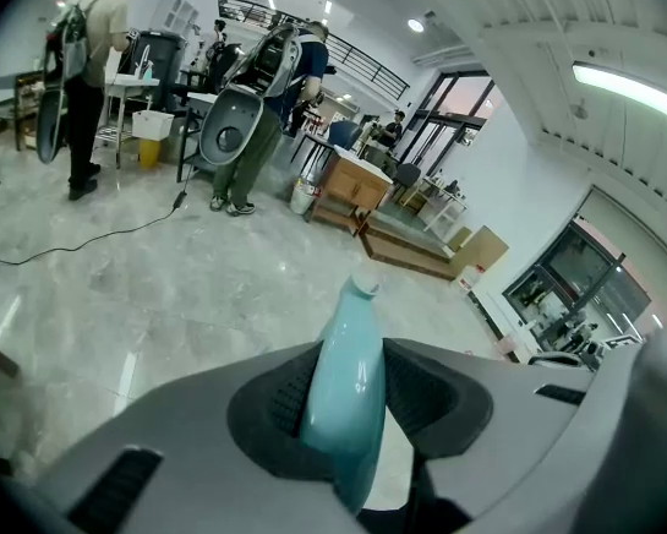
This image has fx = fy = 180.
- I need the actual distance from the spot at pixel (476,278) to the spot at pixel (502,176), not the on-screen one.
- 190 centimetres
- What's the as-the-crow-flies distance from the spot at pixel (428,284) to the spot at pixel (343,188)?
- 153 centimetres
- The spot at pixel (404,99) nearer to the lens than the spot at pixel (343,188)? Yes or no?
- No
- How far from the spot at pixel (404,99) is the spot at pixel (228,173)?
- 716 centimetres
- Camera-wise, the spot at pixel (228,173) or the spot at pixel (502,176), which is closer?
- The spot at pixel (228,173)
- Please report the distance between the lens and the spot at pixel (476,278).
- 214 centimetres
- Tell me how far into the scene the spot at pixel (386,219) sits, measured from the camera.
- 237 centimetres
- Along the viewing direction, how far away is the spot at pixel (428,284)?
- 209 centimetres
